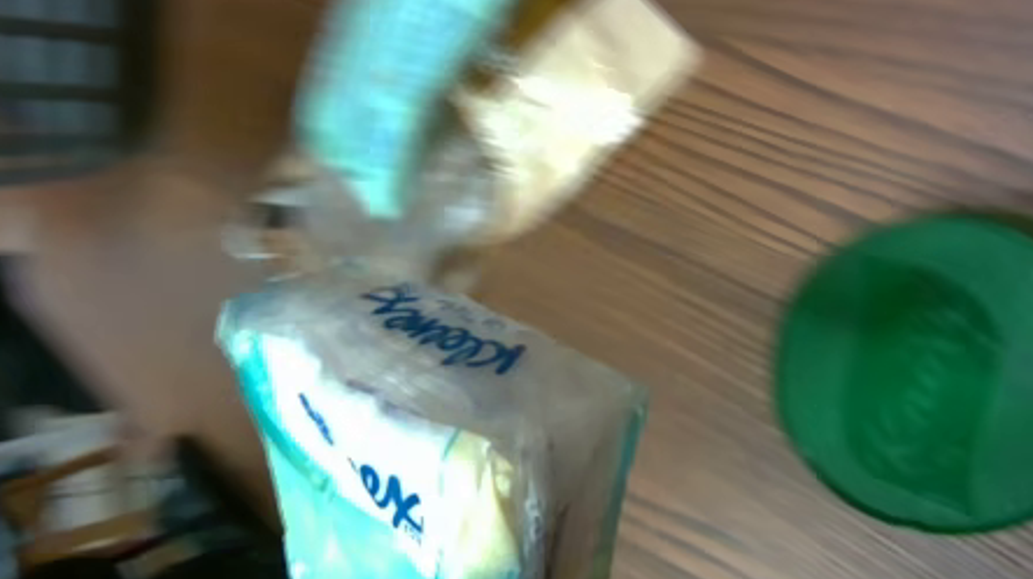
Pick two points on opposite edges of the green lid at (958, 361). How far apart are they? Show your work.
Physical size ≈ 6.2 cm
Endpoints: (958, 212), (958, 531)
Apparent size = 531 - 212 = 319 px
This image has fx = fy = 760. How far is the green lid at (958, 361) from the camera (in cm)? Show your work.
Depth = focal length · physical size / apparent size = 760 · 6.2 / 319 = 14.8 cm
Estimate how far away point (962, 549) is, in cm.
22.8
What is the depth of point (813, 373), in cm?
16.3
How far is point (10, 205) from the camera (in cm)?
82.8
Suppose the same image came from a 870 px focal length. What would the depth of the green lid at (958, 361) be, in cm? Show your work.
Depth = focal length · physical size / apparent size = 870 · 6.2 / 319 = 16.9 cm
